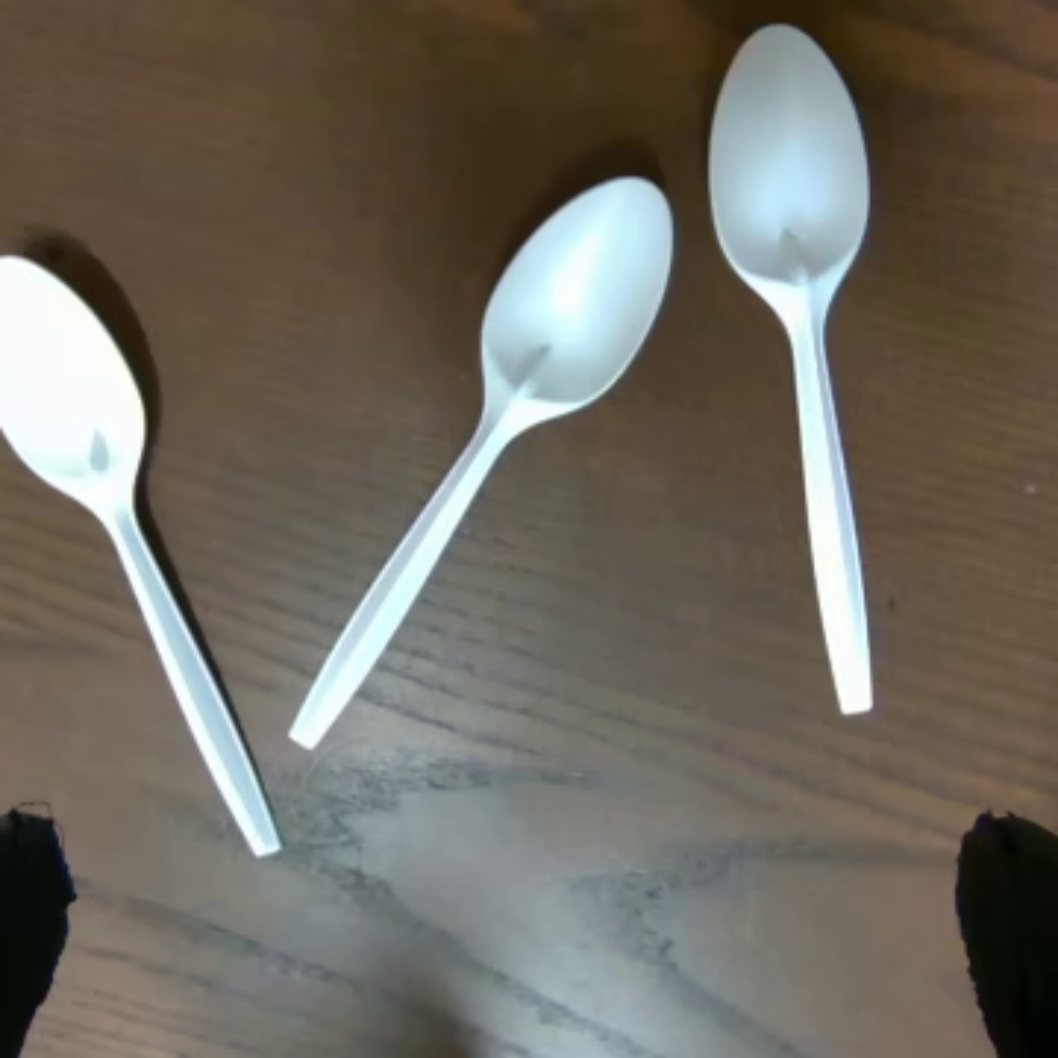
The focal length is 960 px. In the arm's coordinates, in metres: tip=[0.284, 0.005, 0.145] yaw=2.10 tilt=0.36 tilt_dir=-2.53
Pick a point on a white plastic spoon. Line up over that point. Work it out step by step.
White plastic spoon: at (574, 298)
Where the gripper would land: (515, 602)
Gap right in the image ≈ 0.014 m
Gap up in the image ≈ 0.077 m
Image right, in the arm's axes = (cos(yaw), sin(yaw)) = (cos(2.10), sin(2.10)) = (-0.505, 0.863)
Image up, in the arm's axes = (-sin(yaw), cos(yaw)) = (-0.863, -0.505)
Move = gap right × image right + gap up × image up = 0.014 × (-0.505, 0.863) + 0.077 × (-0.863, -0.505) = (-0.074, -0.027) m
Goal = tip + move = (0.284, 0.005) + (-0.074, -0.027) = (0.210, -0.022) m
Length of the move = √((-0.074)² + (-0.027)²) = 0.079 m
Lined up already (within 0.02 m)? 0.079 ≥ 0.02, so no
